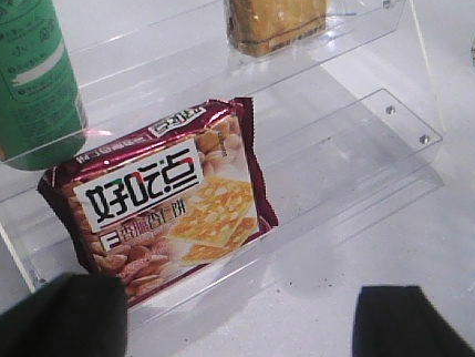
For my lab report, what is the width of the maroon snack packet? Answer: 13.3 cm
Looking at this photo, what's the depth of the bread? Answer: 39.4 cm
